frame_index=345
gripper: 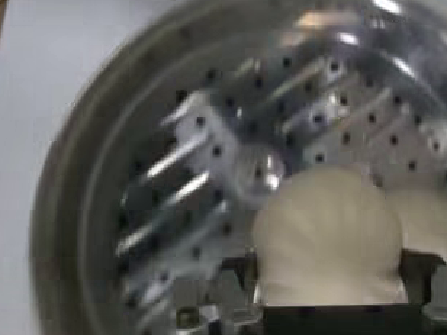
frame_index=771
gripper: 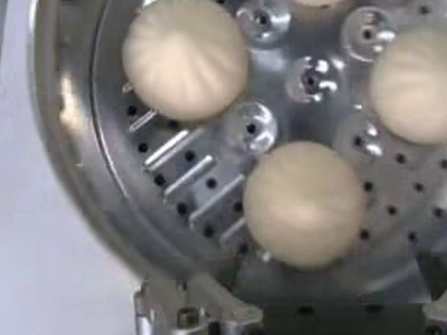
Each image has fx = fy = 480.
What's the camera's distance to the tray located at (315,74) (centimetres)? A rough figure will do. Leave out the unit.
31
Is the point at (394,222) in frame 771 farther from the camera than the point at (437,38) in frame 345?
Yep
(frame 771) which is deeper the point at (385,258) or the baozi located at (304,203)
point at (385,258)
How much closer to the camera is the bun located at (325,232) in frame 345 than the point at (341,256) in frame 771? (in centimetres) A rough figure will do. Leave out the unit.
6
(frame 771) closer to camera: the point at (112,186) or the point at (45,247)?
point at (112,186)
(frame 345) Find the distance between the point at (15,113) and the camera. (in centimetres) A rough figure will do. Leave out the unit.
48
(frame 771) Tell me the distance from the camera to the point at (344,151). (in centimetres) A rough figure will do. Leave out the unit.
31
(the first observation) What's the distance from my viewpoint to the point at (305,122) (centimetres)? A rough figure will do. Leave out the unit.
33
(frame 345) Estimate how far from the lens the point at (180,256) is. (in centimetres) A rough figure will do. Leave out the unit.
33
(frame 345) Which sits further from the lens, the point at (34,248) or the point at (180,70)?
point at (180,70)
